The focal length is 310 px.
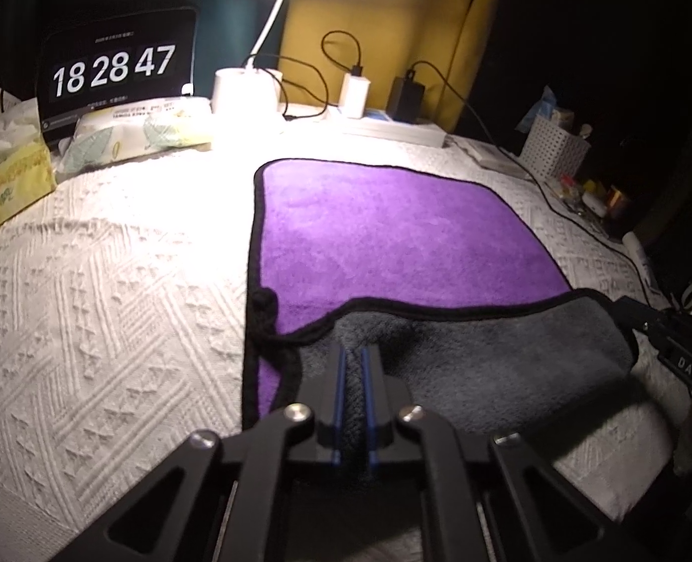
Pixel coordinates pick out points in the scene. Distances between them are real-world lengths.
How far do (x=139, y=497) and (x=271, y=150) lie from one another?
13.06 inches

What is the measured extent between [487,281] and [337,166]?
0.190 metres

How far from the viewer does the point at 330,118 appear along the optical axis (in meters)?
0.388

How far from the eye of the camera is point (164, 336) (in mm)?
145

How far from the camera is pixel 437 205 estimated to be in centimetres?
29.4

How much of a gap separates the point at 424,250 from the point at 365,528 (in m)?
0.198

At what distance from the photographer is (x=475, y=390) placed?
139 mm

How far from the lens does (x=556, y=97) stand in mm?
420

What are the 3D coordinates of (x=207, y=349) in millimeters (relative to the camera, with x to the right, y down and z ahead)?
(-73, 36, 148)

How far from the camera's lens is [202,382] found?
5.33 inches

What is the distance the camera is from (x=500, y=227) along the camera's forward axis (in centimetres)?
29.5

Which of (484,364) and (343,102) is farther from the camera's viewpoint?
(343,102)

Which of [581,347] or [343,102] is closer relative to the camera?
[581,347]

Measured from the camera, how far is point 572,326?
19.3cm

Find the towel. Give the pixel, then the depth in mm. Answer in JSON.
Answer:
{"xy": [392, 234], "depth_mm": 243}

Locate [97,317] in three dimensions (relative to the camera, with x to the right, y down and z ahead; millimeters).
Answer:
(-149, 22, 137)

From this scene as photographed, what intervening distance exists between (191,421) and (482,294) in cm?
20.8

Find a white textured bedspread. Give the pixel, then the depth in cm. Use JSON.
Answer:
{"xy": [104, 313], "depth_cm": 14.0}

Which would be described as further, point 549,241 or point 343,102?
point 343,102
